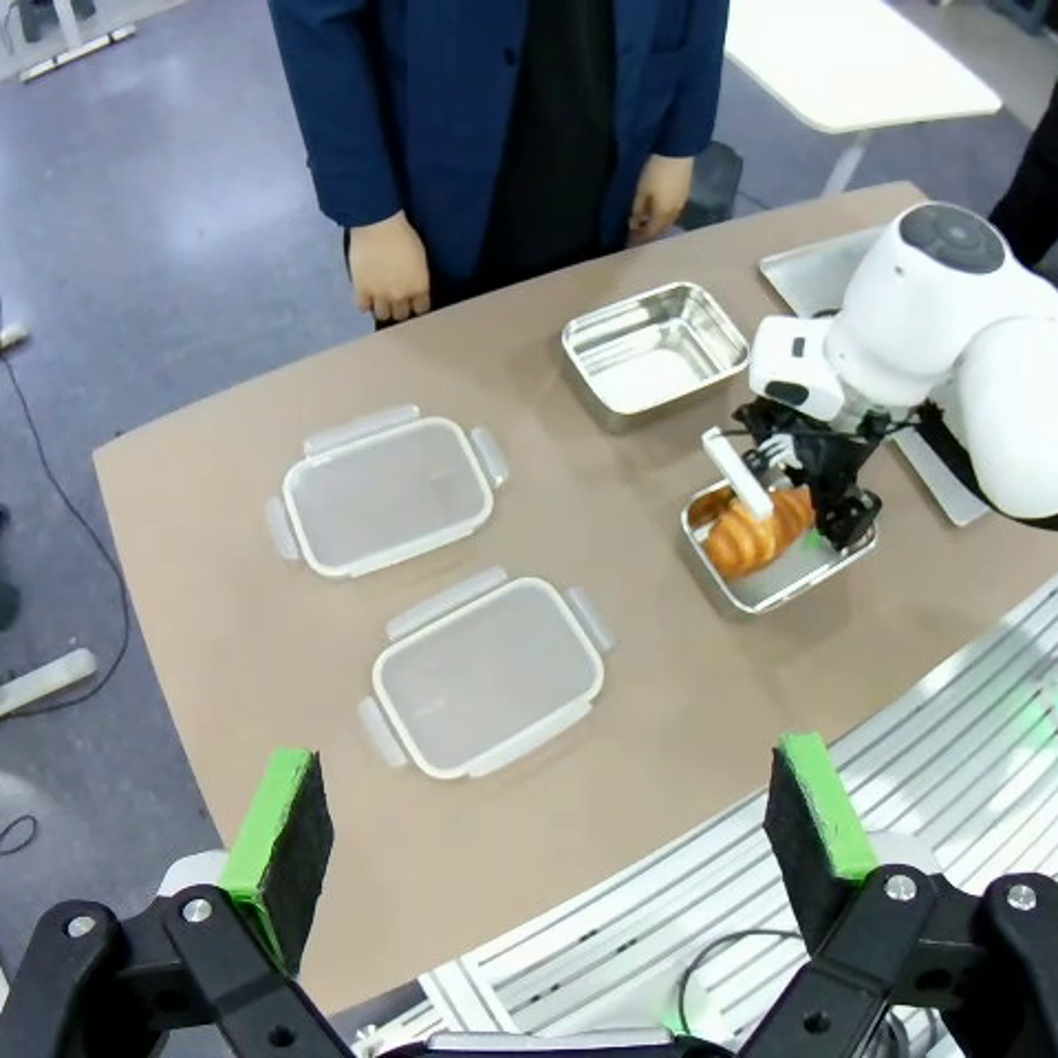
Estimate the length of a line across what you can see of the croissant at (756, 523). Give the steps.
Actual size ≈ 7.0 cm
Edge pixels: (733, 498), (782, 552)
Size in the image = √((782 - 733)² + (552 - 498)²) = 73 px
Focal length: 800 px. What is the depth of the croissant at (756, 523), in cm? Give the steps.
Depth = focal length × actual size / size in the image = 800 × 7.0 / 73 = 76.7 cm
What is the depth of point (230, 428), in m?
0.77
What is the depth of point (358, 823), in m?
0.64
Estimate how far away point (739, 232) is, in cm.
97.3
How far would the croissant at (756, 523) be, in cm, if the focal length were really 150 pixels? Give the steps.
Depth = focal length × actual size / size in the image = 150 × 7.0 / 73 = 14.4 cm
